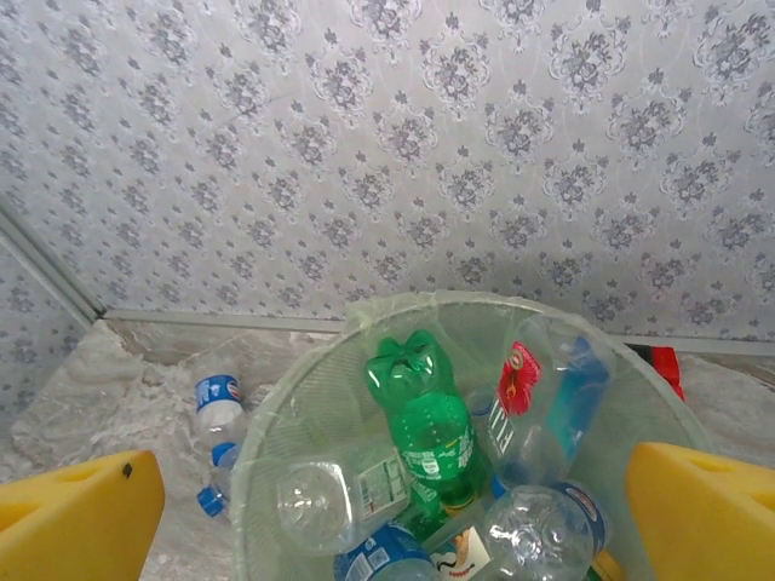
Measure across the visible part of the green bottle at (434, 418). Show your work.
Actual span: about 6.0 cm
Edges: (392, 438), (465, 404)
Span in the image = sqrt((465 - 392)^2 + (438 - 404)^2) = 81 px
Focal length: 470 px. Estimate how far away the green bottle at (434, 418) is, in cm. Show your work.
Distance from the camera = focal length * actual span / span in the image = 470 * 6.0 / 81 = 34.8 cm
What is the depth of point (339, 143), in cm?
53.2
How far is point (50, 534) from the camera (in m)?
0.066
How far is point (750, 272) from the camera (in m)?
0.538
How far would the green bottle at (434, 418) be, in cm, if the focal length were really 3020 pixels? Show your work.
Distance from the camera = focal length * actual span / span in the image = 3020 * 6.0 / 81 = 223.7 cm
